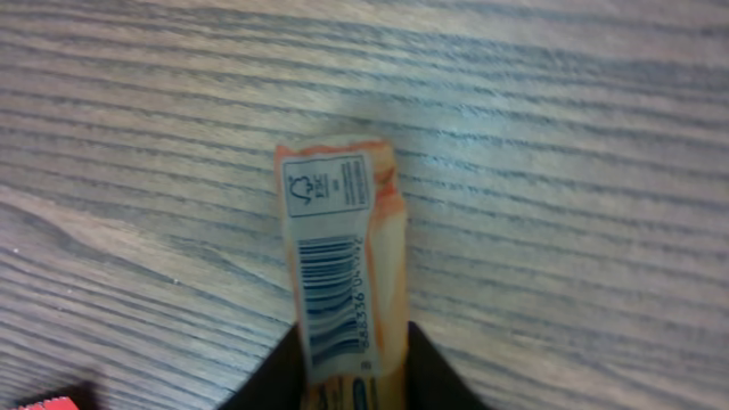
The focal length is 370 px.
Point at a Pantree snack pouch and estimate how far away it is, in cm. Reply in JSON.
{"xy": [343, 204], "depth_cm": 7.1}
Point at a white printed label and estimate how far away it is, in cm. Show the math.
Position in the image: (327, 181)
Edge pixels: (325, 155), (341, 374)
Apparent size = sqrt((341 - 325)**2 + (374 - 155)**2) = 220 px
Real size ~ 4.3 cm
Distance from the camera = focal length * real size / apparent size = 370 * 4.3 / 220 = 7.2 cm
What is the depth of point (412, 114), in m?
0.122
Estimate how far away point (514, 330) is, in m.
0.125
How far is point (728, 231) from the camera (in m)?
0.121
